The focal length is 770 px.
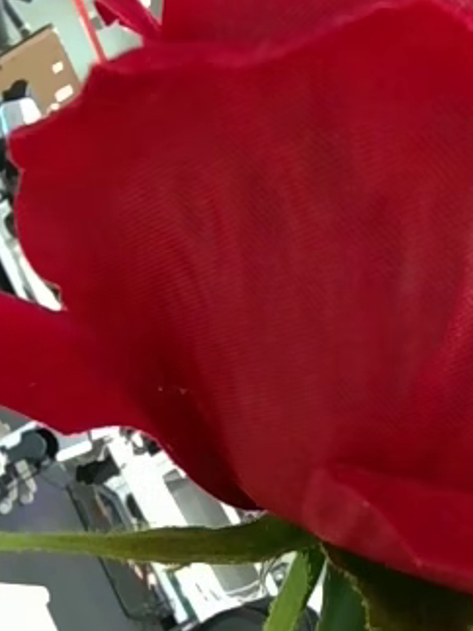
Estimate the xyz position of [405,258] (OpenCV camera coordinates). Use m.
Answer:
(0.017, -0.006, 0.077)

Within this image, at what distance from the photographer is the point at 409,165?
7.5 cm

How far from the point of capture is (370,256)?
78mm

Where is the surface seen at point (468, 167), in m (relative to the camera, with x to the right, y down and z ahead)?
(0.023, -0.014, 0.074)

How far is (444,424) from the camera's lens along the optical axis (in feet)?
0.267

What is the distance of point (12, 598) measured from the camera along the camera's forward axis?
71.6 cm

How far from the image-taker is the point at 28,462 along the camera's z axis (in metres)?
2.008

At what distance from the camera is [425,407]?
81 millimetres

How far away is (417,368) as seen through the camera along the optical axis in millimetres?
80

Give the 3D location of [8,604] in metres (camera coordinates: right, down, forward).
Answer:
(-0.214, 0.273, 0.719)

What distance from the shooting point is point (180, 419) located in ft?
0.312

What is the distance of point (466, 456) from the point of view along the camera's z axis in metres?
0.082
